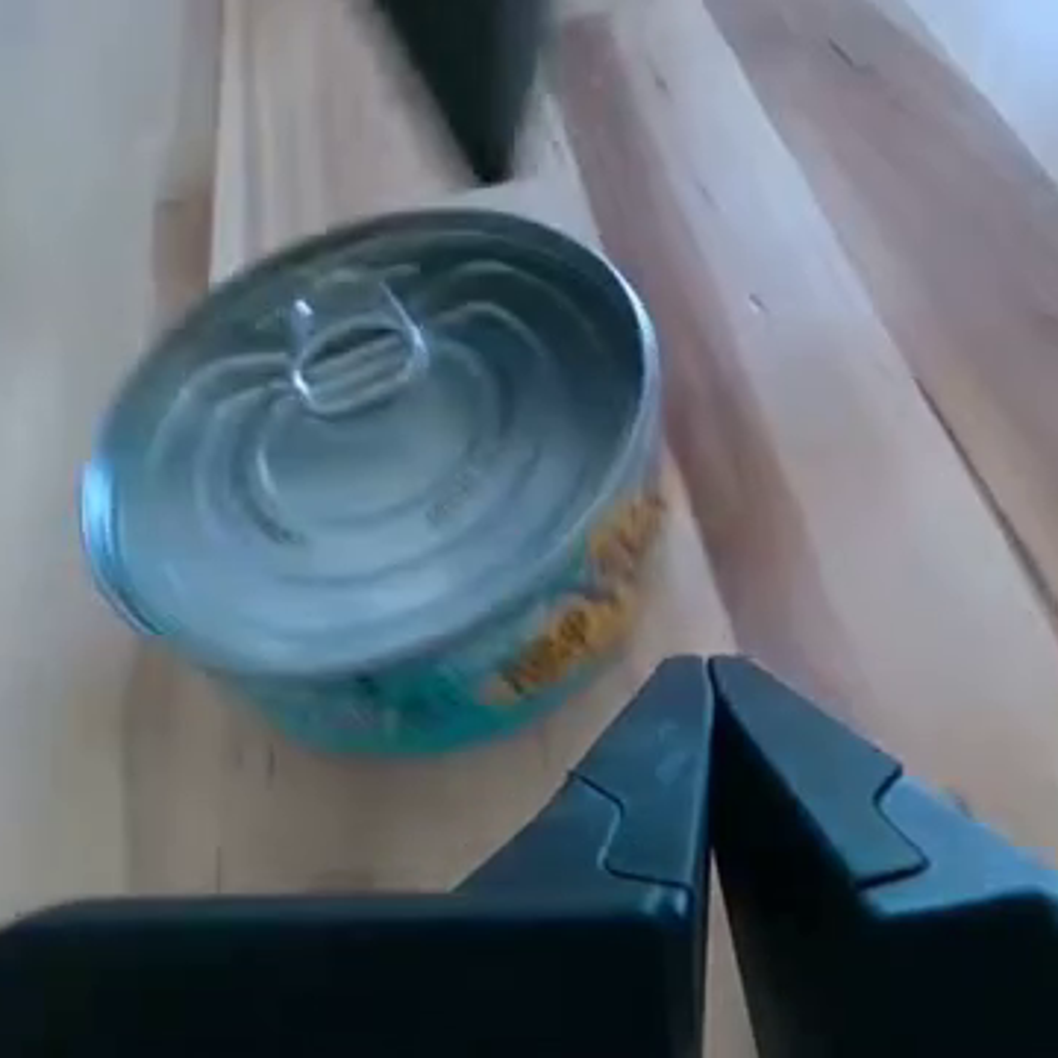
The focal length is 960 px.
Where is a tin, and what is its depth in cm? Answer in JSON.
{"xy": [368, 483], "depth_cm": 13.5}
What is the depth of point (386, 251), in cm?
15.1
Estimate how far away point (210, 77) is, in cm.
27.1
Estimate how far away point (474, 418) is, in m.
0.14
